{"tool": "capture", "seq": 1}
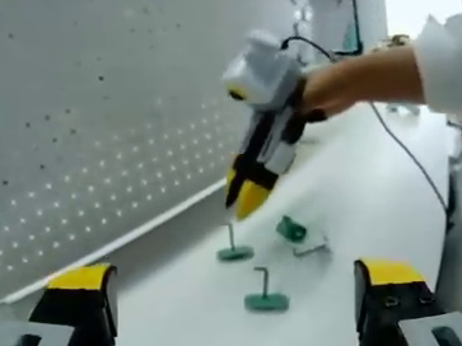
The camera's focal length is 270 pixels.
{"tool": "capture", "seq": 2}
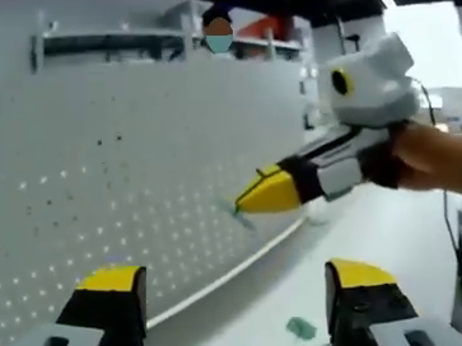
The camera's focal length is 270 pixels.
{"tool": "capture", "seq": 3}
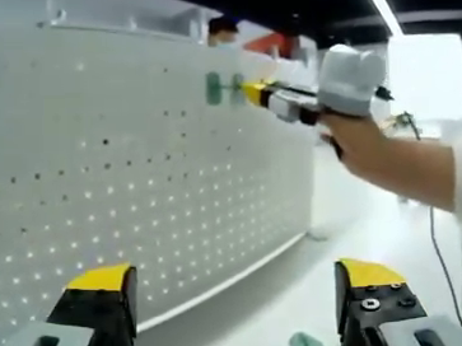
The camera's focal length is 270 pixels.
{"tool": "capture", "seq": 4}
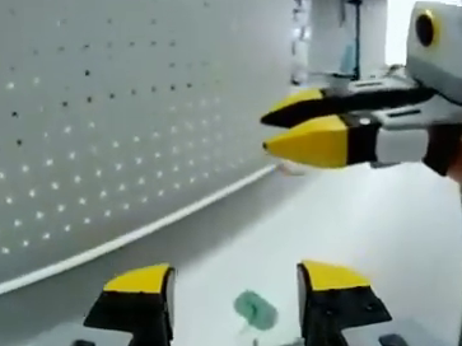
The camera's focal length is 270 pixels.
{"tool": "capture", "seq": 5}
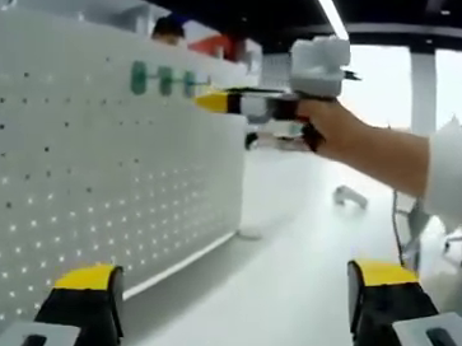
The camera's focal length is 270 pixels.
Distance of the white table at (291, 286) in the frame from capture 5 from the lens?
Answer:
Roughly 407 millimeters.
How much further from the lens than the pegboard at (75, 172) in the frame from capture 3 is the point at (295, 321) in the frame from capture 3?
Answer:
The point at (295, 321) in the frame from capture 3 sits 95 millimeters further back.
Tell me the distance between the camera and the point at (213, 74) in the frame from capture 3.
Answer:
It's about 345 millimeters away.
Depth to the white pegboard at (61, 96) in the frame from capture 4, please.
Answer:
Somewhere near 206 millimeters.
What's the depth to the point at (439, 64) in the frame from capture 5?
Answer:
Close to 3645 millimeters.
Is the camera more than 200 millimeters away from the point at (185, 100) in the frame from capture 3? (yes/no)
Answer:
yes
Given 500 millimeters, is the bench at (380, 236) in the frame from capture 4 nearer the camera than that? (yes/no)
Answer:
yes
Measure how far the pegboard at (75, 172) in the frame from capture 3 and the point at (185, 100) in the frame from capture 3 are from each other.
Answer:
Somewhere around 157 millimeters.
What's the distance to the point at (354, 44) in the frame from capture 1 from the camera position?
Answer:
Around 1924 millimeters.
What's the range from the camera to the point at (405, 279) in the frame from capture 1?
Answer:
Somewhere near 81 millimeters.
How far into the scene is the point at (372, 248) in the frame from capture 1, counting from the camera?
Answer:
It's roughly 298 millimeters from the lens.
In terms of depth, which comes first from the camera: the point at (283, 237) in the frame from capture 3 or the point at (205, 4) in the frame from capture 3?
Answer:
The point at (283, 237) in the frame from capture 3 is the nearer one.
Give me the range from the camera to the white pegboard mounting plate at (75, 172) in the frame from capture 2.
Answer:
Looks like 272 millimeters.
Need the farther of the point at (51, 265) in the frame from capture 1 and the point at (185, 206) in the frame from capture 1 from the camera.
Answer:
The point at (185, 206) in the frame from capture 1 lies farther out.
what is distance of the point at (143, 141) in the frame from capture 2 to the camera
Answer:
Estimated at 329 millimeters.
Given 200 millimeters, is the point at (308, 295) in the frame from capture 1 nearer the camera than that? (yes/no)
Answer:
no
